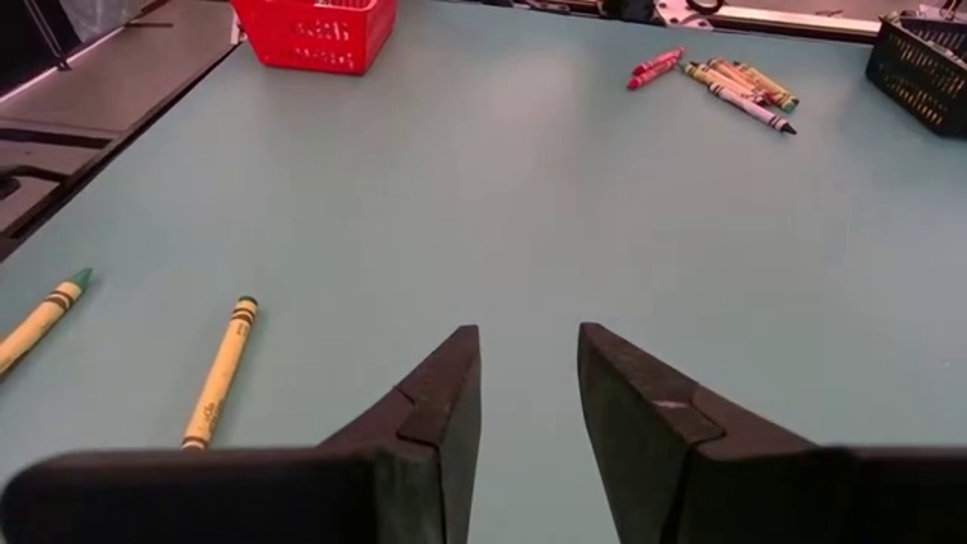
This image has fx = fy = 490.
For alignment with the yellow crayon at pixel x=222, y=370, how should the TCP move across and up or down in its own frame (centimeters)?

11.3 cm to the left / 5.0 cm down.

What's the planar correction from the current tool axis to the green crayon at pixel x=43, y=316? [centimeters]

19.4 cm to the left / 3.4 cm down.

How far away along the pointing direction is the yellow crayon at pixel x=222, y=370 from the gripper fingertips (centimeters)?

7.1 cm.

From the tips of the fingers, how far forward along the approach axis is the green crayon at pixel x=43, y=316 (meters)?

0.087 m.

